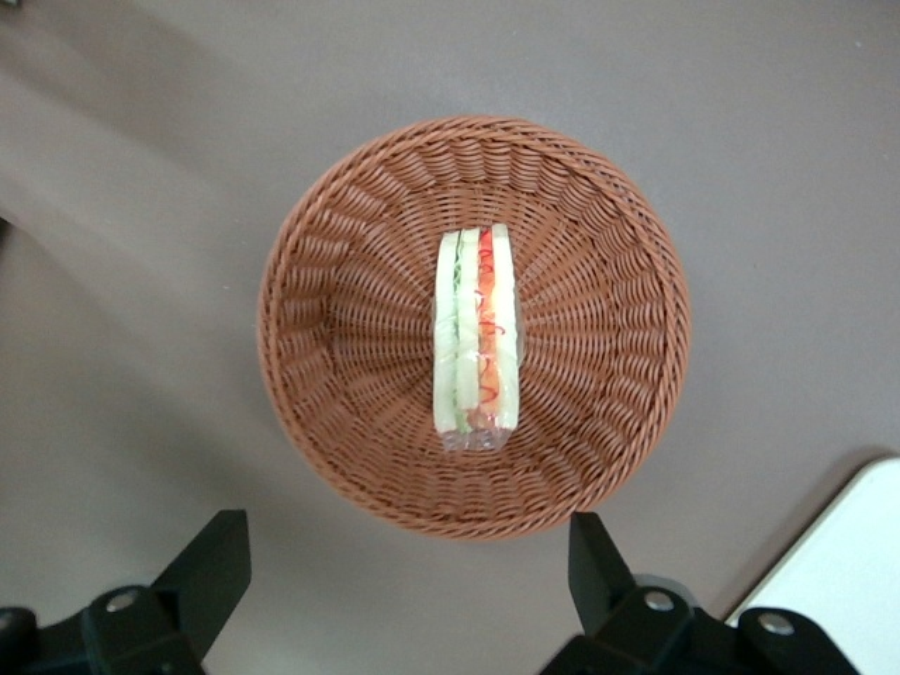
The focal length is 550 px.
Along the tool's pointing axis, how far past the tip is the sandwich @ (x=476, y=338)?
168 mm from the fingertips.
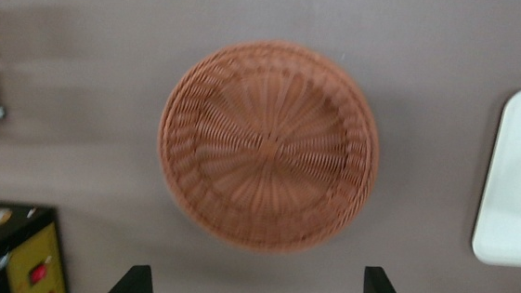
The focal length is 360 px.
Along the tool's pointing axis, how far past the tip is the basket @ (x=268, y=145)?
364 mm from the fingertips.
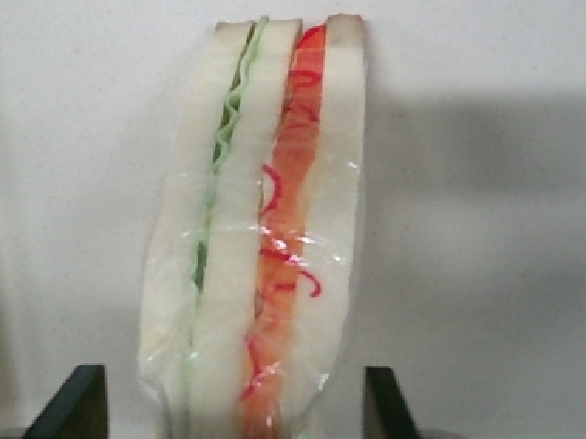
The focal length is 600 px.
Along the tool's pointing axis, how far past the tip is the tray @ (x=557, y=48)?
29 mm from the fingertips.
